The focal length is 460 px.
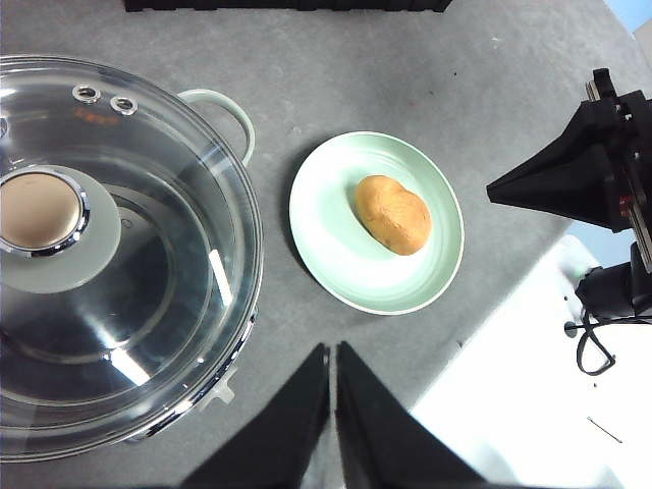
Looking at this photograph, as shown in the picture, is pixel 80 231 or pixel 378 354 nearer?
pixel 80 231

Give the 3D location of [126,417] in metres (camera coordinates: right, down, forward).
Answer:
(-0.127, 0.104, 0.279)

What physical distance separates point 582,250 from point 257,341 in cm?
44.2

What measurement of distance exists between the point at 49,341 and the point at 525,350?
47.4 centimetres

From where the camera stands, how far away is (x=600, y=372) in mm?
564

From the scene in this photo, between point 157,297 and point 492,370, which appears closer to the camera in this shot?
point 157,297

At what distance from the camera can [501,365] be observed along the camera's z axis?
52.2 cm

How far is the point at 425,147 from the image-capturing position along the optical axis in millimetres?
574

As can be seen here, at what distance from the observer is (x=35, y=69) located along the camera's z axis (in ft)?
0.96

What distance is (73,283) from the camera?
0.25m

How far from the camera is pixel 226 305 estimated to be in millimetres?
319

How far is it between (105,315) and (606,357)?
0.56 meters

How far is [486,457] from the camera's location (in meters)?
0.48

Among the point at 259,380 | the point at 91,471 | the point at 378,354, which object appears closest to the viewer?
the point at 91,471

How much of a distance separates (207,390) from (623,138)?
29.8cm

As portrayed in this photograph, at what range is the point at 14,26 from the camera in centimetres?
43.9

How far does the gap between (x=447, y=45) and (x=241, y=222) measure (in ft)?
1.49

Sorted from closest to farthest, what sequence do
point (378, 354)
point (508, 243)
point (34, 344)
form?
point (34, 344), point (378, 354), point (508, 243)

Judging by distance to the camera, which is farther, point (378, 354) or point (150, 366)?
point (378, 354)

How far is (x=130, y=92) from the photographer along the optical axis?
0.31 metres

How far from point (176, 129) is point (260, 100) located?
201 millimetres

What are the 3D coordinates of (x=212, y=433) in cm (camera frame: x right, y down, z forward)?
(-11.0, 16.5, 40.4)

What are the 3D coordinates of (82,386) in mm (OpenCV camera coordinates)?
(-187, 104, 339)
